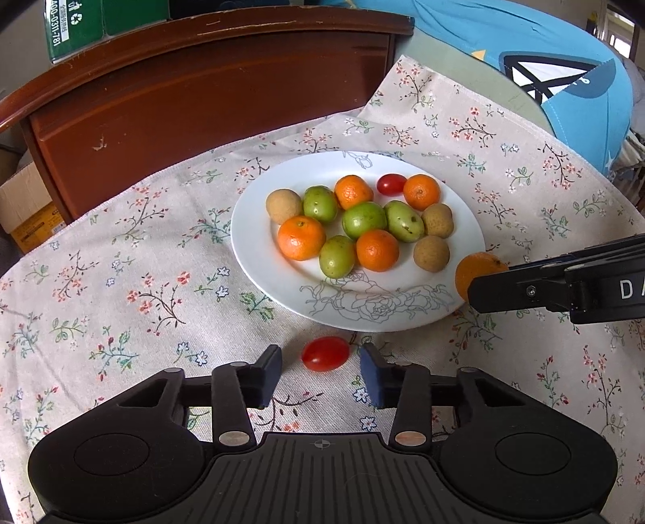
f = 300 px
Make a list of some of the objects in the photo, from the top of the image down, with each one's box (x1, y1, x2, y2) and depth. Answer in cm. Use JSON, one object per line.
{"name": "brown wooden chair", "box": [0, 6, 414, 223], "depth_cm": 20.2}
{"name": "white plate", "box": [231, 151, 485, 332], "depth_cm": 19.1}
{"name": "red cherry tomato", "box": [377, 173, 407, 196], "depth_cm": 25.3}
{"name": "green round fruit", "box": [303, 186, 338, 223], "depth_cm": 22.0}
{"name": "brown longan fruit", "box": [266, 189, 303, 225], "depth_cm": 21.8}
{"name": "green round fruit", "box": [384, 200, 425, 243], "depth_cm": 21.4}
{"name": "green round fruit", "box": [342, 202, 387, 241], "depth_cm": 21.0}
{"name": "brown longan fruit", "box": [422, 203, 454, 239], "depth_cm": 21.9}
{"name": "green round fruit", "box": [319, 235, 356, 279], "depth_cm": 19.2}
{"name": "brown longan fruit", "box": [413, 236, 450, 273], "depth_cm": 19.7}
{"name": "red cherry tomato", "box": [301, 336, 350, 372], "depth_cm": 16.1}

